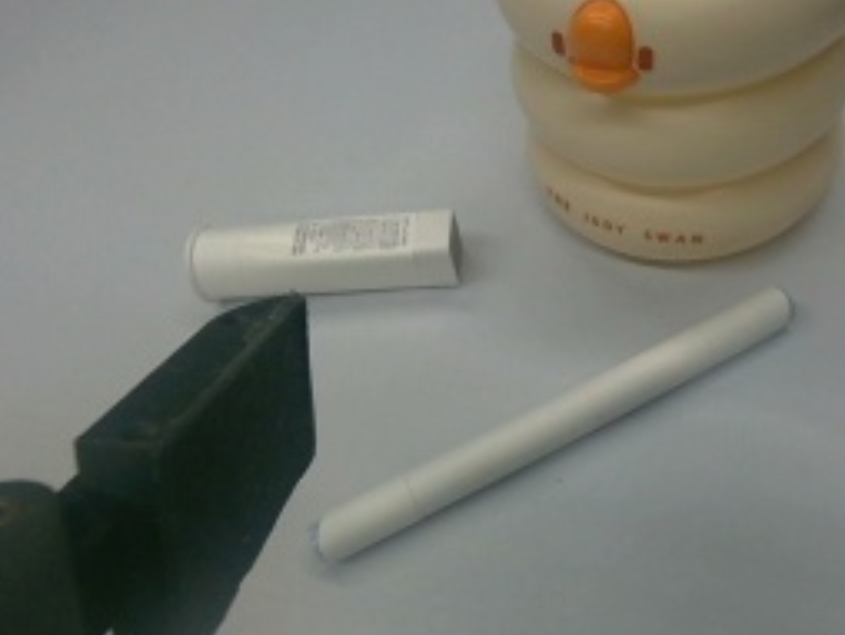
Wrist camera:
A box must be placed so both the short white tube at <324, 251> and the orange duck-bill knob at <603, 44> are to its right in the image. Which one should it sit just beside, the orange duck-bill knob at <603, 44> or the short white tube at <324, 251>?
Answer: the short white tube
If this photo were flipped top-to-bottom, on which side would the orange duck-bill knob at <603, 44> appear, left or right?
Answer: right
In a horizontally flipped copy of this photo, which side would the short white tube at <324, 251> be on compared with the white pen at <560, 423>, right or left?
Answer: right
